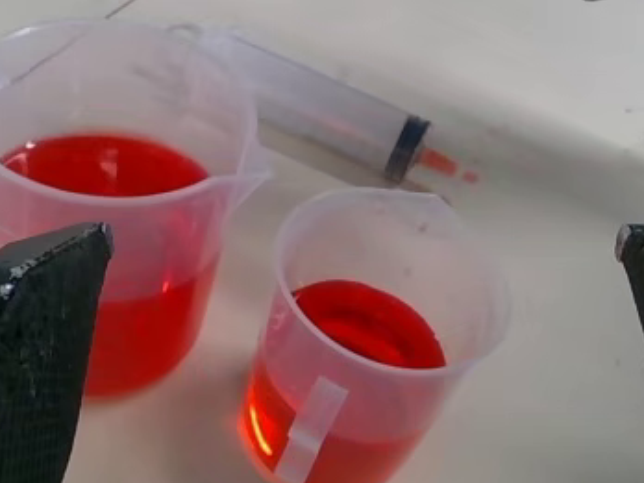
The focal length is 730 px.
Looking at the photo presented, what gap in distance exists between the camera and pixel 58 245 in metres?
0.084

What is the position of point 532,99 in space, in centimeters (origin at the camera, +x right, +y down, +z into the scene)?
(13.9, -9.5, 48.4)

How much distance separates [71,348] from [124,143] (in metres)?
0.201

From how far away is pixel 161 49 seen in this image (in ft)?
0.898

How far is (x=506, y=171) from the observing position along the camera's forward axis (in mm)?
416

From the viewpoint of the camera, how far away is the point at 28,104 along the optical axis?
0.259 metres

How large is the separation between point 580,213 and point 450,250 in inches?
6.81

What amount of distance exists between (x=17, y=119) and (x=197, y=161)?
66 mm

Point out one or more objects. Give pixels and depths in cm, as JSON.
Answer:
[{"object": "syringe", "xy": [315, 100], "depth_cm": 41.1}]

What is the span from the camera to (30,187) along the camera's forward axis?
197mm

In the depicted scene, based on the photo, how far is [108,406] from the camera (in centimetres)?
26.4

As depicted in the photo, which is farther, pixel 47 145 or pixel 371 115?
pixel 371 115

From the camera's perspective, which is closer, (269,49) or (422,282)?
(422,282)

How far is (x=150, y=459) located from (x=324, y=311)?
0.078 m

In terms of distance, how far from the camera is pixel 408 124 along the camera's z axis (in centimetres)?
39.5

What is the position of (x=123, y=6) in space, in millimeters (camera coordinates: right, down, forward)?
(-127, -150, 453)

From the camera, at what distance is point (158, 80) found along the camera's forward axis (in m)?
0.275

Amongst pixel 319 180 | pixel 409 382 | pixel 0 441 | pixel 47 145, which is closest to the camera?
pixel 0 441
